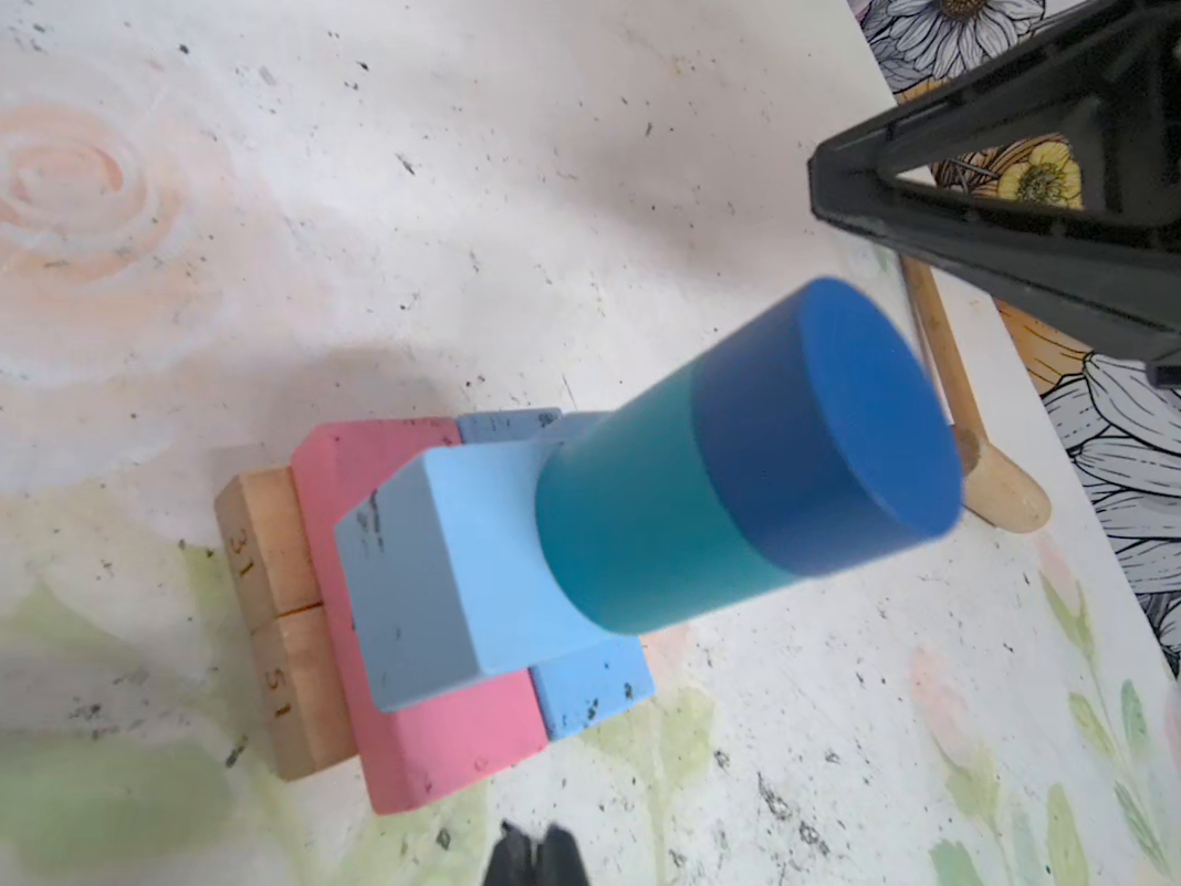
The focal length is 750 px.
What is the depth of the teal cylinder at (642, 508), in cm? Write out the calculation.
Physical span ≈ 2.7 cm
Edge pixels: (601, 422), (694, 615)
Apparent span = √((694 - 601)² + (615 - 422)²) = 214 px
Distance = focal length × physical span / apparent span = 750 × 2.7 / 214 = 9.5 cm
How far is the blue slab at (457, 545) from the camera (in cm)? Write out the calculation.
Physical span ≈ 2.9 cm
Edge pixels: (430, 449), (494, 676)
Apparent span = √((494 - 430)² + (676 - 449)²) = 236 px
Distance = focal length × physical span / apparent span = 750 × 2.9 / 236 = 9.2 cm
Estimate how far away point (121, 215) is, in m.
0.150
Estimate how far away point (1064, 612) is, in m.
0.391
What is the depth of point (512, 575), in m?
0.101
